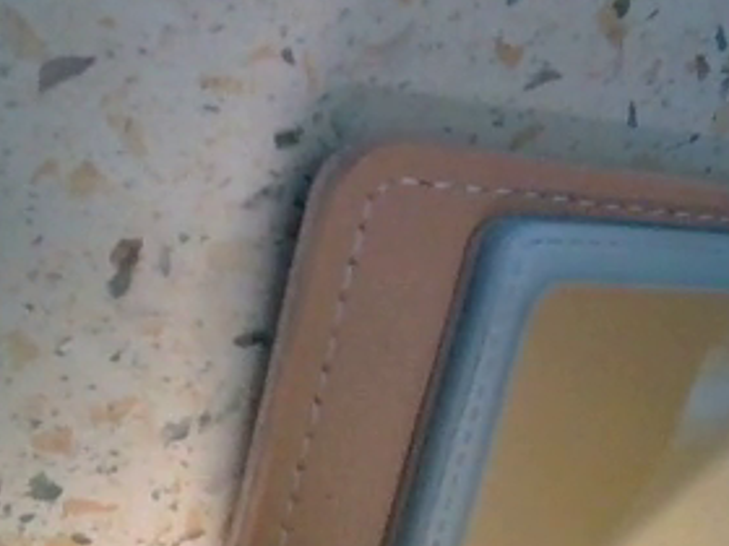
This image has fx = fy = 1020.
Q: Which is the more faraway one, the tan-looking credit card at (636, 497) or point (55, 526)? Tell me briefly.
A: The tan-looking credit card at (636, 497) is further away.
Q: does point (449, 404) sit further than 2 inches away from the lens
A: yes
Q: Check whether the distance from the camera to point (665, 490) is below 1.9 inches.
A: no
